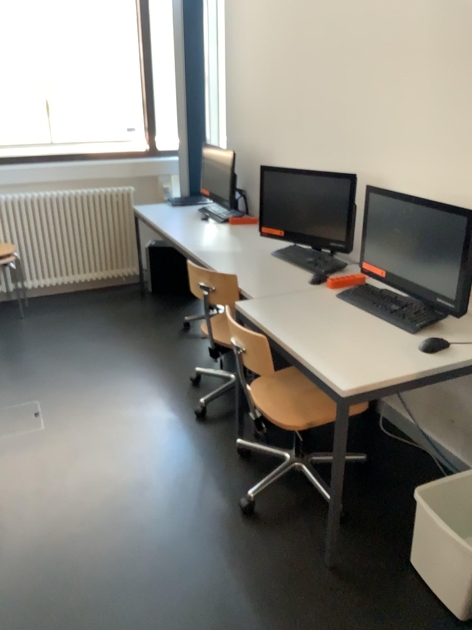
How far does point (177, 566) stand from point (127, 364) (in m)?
1.57

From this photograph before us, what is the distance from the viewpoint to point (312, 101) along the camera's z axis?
2.90 m

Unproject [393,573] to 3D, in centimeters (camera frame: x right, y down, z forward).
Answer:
(55, 93, 184)

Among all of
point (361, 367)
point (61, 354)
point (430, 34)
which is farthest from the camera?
point (61, 354)

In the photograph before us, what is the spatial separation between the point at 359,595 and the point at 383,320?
3.23 feet

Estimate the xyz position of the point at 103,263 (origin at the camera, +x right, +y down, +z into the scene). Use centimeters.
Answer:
(-112, -38, 447)

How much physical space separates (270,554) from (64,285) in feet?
10.1

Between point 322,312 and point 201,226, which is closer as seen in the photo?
point 322,312

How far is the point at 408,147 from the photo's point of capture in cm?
229

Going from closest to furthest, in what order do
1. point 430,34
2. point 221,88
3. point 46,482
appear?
point 430,34 < point 46,482 < point 221,88

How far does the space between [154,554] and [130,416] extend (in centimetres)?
92

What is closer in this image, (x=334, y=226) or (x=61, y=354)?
(x=334, y=226)

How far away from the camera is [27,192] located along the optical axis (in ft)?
13.3

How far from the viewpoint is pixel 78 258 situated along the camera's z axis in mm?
4371

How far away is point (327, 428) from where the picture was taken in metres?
2.47

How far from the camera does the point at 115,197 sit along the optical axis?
14.3ft

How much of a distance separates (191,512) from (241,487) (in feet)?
0.81

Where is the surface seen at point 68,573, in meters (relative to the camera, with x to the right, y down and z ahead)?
(-0.58, 0.93, 1.85)

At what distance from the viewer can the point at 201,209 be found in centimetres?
407

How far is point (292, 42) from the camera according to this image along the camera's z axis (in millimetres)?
2982

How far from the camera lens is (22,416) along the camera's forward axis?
9.01 feet

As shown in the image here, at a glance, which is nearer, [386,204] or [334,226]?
[386,204]

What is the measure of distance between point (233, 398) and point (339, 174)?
1275 millimetres
